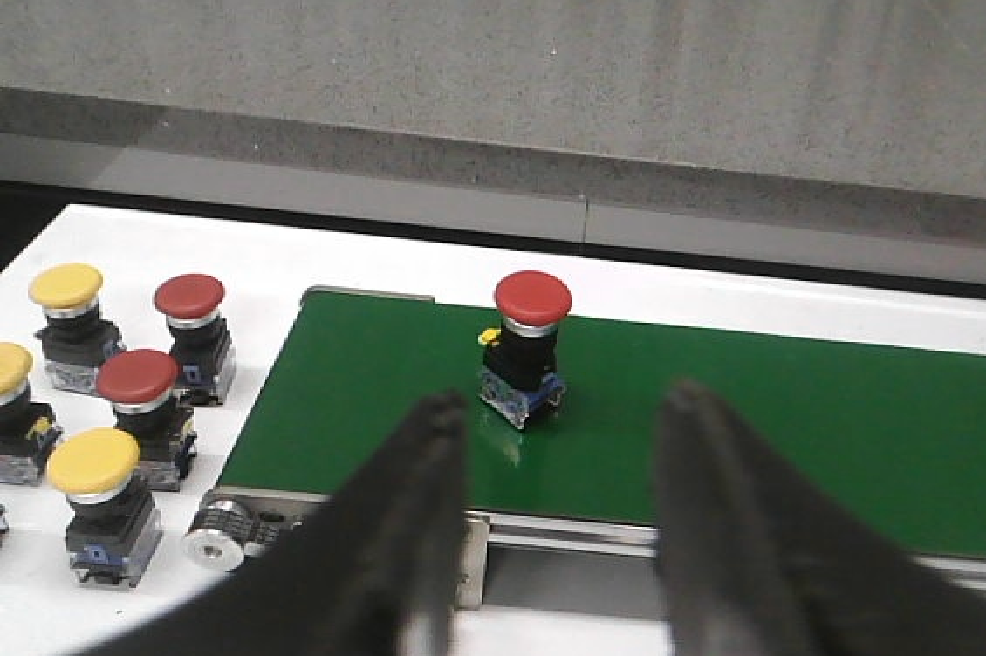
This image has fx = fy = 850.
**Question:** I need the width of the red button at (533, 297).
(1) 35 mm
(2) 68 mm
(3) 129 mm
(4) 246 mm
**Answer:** 1

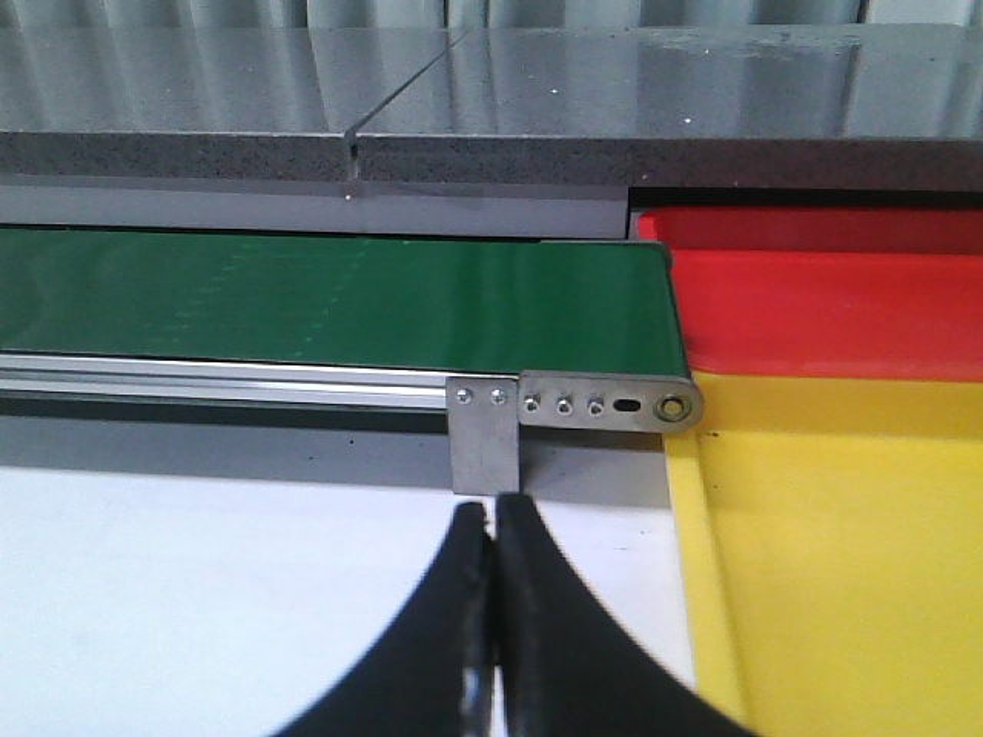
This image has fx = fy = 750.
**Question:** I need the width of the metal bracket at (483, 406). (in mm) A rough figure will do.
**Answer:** 32 mm

